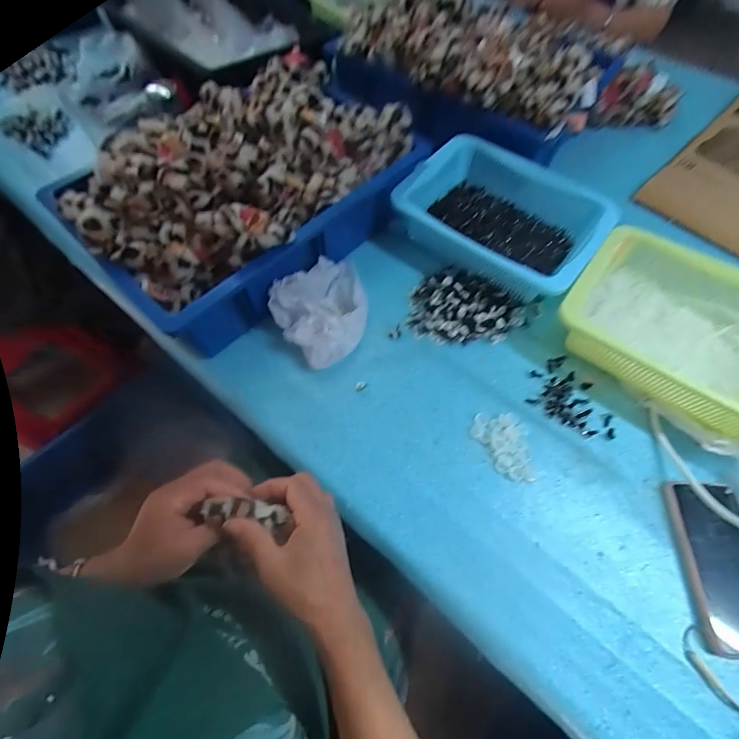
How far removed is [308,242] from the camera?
479mm

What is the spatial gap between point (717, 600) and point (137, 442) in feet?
4.13

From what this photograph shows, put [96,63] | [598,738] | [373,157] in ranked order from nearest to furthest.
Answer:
[598,738], [373,157], [96,63]

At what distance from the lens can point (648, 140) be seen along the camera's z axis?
2.572 ft

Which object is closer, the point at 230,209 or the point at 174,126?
the point at 230,209

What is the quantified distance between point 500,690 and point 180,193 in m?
1.07

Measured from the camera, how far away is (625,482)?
0.45m

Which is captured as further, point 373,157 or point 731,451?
point 373,157

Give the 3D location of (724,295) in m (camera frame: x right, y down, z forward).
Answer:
(0.491, -0.103, 0.526)

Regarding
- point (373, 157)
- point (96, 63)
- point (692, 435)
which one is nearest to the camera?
point (692, 435)

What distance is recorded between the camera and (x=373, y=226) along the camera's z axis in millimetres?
606

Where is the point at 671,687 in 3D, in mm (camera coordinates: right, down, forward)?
(290, 305, 366)

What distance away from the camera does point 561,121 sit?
0.59 m

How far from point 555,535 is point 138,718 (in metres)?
0.40

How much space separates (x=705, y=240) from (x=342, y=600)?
78.8 cm

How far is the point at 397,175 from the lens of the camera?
1.813 ft

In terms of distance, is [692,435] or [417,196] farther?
[417,196]

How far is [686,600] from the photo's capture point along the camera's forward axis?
15.62 inches

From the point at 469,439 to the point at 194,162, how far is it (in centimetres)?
45.3

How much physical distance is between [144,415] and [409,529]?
3.325 ft

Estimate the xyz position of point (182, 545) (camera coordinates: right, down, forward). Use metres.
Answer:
(-0.160, 0.151, 0.326)

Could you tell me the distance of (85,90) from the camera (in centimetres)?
66.7

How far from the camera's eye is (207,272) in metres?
0.48
